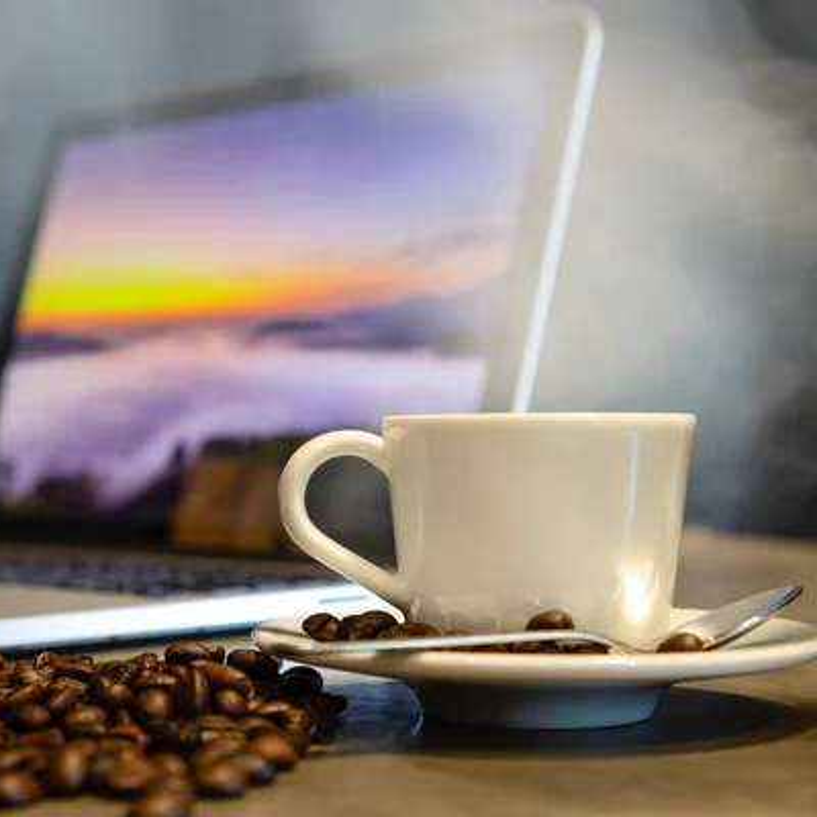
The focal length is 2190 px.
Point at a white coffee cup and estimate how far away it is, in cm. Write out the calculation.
Position in the image: (517, 515)
Edge pixels: (280, 507), (681, 523)
Size in the image = sqrt((681 - 280)^2 + (523 - 507)^2) = 401 px
True size: about 10.1 cm
Distance from the camera = focal length * true size / size in the image = 2190 * 10.1 / 401 = 55.2 cm
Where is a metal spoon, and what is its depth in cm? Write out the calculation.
Position in the image: (701, 626)
Edge pixels: (280, 650), (799, 593)
Size in the image = sqrt((799 - 280)^2 + (650 - 593)^2) = 522 px
True size: about 13.3 cm
Distance from the camera = focal length * true size / size in the image = 2190 * 13.3 / 522 = 55.8 cm
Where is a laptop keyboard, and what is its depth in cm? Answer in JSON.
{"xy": [78, 570], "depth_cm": 82.0}
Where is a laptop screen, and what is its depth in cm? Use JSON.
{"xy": [254, 301], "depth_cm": 90.4}
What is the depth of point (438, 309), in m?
0.831
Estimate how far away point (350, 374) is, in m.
0.863
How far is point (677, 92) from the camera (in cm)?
107.6
